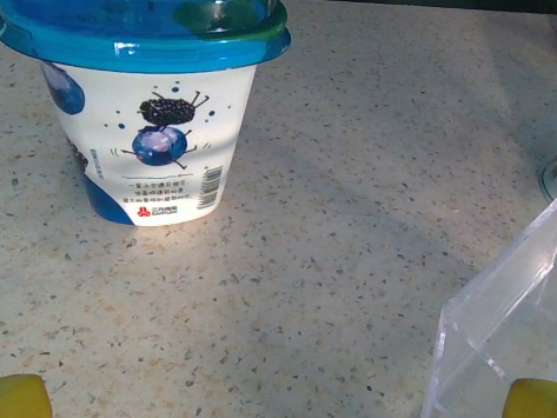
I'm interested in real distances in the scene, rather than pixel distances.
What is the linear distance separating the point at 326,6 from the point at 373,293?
33.6cm

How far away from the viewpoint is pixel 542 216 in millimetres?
169

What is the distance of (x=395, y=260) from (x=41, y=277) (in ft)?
0.53

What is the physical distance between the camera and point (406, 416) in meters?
0.17

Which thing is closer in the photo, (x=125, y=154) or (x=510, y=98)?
(x=125, y=154)

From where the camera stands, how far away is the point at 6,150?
23.9 centimetres

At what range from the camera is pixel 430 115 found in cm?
33.6

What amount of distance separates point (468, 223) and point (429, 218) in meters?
0.02

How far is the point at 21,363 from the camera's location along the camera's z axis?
16.1cm

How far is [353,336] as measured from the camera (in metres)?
0.19

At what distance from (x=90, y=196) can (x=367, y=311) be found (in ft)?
0.45

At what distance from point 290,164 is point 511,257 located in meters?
0.14

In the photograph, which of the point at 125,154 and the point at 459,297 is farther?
the point at 125,154

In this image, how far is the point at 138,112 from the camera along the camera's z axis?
0.538 feet

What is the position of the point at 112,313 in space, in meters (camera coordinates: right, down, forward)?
(-0.067, 0.042, 0.182)

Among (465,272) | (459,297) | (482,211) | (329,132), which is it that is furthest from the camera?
(329,132)

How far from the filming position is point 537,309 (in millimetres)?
222

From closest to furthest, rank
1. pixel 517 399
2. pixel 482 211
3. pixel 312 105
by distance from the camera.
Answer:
pixel 517 399 < pixel 482 211 < pixel 312 105

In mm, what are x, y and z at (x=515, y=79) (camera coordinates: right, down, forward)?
(205, -112, 406)

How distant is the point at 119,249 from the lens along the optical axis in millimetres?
206

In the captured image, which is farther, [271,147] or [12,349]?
[271,147]

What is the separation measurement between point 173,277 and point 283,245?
0.182 ft

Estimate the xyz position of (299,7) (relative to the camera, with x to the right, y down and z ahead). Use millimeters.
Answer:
(20, -189, 442)
